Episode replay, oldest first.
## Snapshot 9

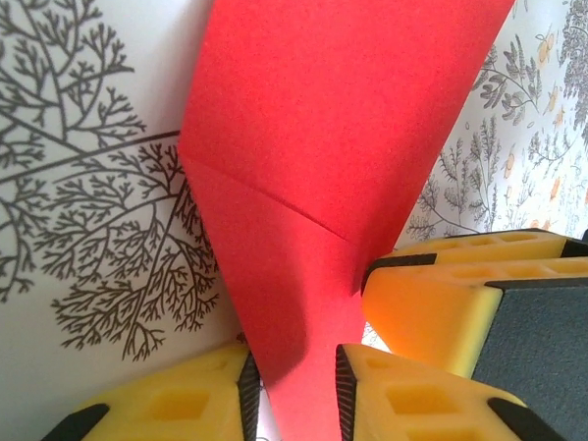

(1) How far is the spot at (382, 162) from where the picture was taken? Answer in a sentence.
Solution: In this image, the depth of the spot at (382, 162) is roughly 116 millimetres.
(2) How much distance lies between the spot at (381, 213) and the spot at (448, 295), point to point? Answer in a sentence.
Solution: As the crow flies, the spot at (381, 213) to the spot at (448, 295) is 36 millimetres.
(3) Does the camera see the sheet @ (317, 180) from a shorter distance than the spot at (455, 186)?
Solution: Yep
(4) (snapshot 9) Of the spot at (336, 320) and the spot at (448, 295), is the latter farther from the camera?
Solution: Nope
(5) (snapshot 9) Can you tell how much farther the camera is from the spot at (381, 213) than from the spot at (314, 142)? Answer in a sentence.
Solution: Compared with the spot at (314, 142), the spot at (381, 213) is farther from the lens by 28 millimetres.
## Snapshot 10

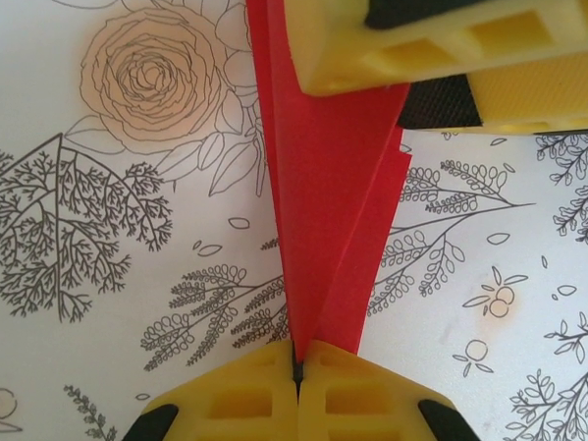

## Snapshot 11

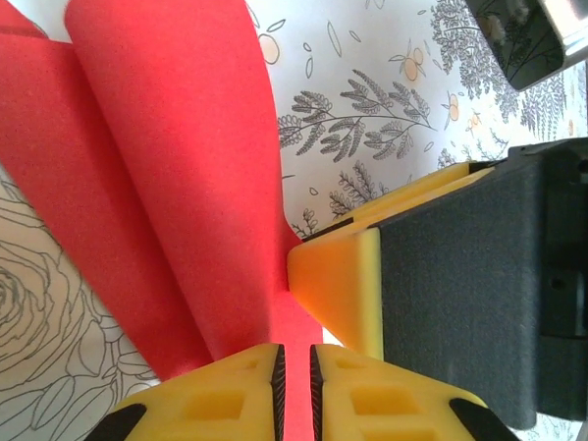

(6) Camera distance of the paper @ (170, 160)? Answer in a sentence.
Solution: The paper @ (170, 160) sits 90 millimetres from the camera.
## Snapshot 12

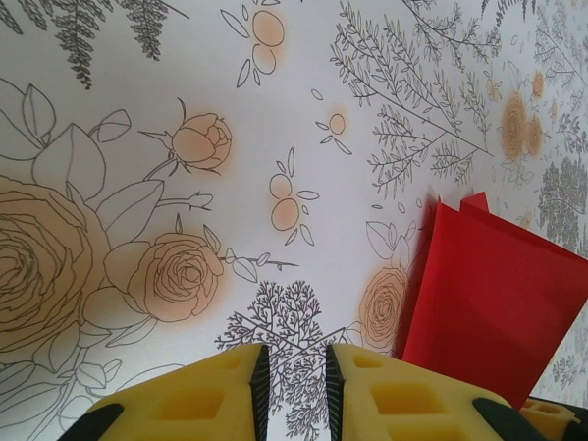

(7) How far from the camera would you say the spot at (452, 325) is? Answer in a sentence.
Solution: The spot at (452, 325) lies at roughly 201 millimetres from the camera.
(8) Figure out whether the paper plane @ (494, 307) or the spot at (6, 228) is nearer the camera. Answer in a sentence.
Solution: In the depth comparison of the spot at (6, 228) and the paper plane @ (494, 307), the closer one is the spot at (6, 228).
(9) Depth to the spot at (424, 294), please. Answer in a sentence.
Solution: The distance between the lens and the spot at (424, 294) is 198 millimetres.
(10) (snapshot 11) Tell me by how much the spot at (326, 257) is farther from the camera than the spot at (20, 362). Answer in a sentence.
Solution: The extra depth of the spot at (326, 257) over the spot at (20, 362) is 25 millimetres.
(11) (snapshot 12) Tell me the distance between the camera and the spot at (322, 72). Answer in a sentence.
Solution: The distance between the camera and the spot at (322, 72) comes out to 141 millimetres.
